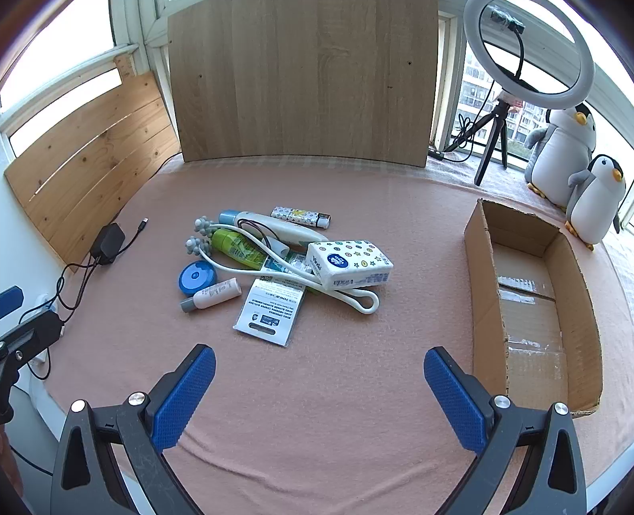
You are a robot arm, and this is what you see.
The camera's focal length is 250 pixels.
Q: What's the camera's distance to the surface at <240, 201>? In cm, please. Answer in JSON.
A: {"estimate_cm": 38.0}
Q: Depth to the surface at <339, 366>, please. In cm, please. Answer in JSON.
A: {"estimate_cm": 20.8}
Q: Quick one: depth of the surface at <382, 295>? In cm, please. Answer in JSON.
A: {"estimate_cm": 25.5}
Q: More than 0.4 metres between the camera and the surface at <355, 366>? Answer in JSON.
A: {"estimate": false}
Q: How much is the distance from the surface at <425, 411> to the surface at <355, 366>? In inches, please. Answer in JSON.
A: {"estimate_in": 3.2}
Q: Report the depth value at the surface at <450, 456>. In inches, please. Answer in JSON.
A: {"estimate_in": 5.5}
